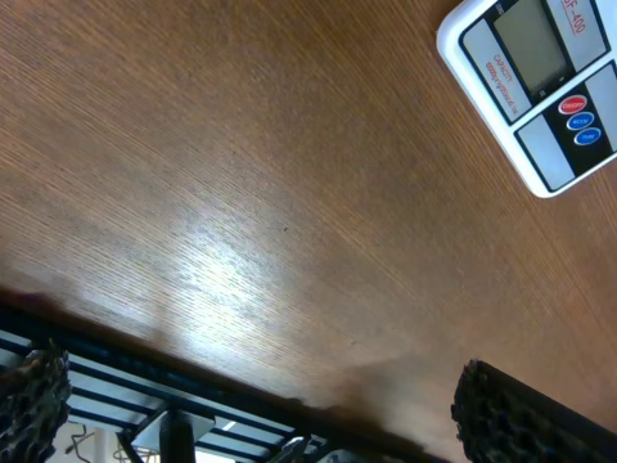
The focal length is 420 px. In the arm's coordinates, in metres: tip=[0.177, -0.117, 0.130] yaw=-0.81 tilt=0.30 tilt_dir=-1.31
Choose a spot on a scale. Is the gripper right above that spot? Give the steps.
Scale: at (564, 64)
Where the gripper would land: (194, 143)
Offset right in the image ≈ 0.190 m
Offset up in the image ≈ 0.033 m
Image right, in the arm's axes = (cos(yaw), sin(yaw)) = (cos(-0.81), sin(-0.81)) = (0.689, -0.724)
Image up, in the arm's axes = (-sin(yaw), cos(yaw)) = (0.724, 0.689)
Move = offset right * image right + offset up * image up = 0.190 * (0.689, -0.724) + 0.033 * (0.724, 0.689) = (0.155, -0.115) m
Goal = tip + move = (0.177, -0.117) + (0.155, -0.115) = (0.332, -0.232) m
Distance to move = sqrt(0.155^2 + (-0.115)^2) = 0.193 m
Lined up (within 0.02 m)? 0.193 >= 0.02, so no
